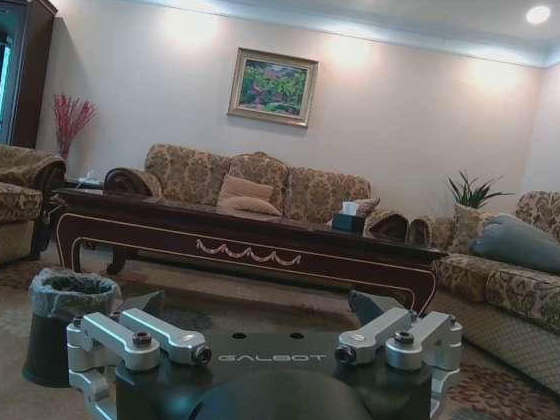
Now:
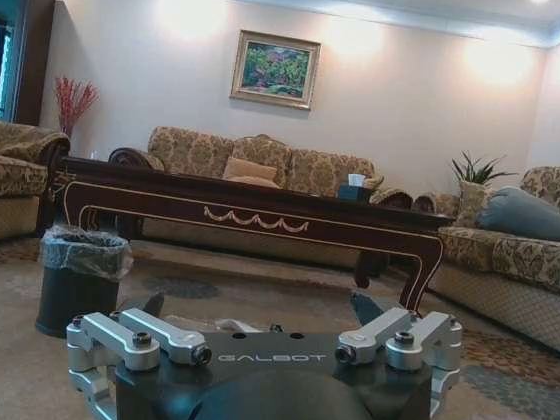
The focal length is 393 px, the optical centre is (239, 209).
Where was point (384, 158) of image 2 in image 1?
[381, 175]
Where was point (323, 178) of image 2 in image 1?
[319, 197]
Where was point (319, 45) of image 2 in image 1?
[316, 63]
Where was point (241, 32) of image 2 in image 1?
[239, 50]
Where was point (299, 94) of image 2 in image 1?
[296, 112]
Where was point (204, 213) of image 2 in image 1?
[196, 246]
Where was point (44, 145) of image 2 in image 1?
[39, 169]
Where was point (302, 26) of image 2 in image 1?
[300, 44]
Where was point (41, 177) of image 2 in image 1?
[36, 202]
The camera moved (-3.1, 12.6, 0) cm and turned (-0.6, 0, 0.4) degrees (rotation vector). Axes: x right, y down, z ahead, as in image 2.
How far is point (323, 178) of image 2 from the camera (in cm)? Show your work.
Same point in image 1: (319, 197)
Lens distortion: small
Without the rotation = (319, 197) rotated by (0.6, 0, -0.4) degrees = (319, 192)
Disparity in y = 192 − 178 = 14 px
Pixels from centre = 192 − 209 = -17 px
Depth = (focal length × move down − pixels from centre × move ahead) / disparity = (393 × 12.6 − (-17) × 0) / 14 = (4951.8 − 0) / 14 = 4951.8 / 14 = 353.7 cm
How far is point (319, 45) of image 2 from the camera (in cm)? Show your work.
Same point in image 1: (316, 63)
Lens distortion: small
Without the rotation = (316, 63) rotated by (0.6, 0, -0.4) degrees = (315, 58)
Disparity in y = 58 − 45 = 13 px
Pixels from centre = 58 − 209 = -151 px
Depth = (focal length × move down − pixels from centre × move ahead) / disparity = (393 × 12.6 − (-151) × 0) / 13 = (4951.8 − 0) / 13 = 4951.8 / 13 = 380.9 cm
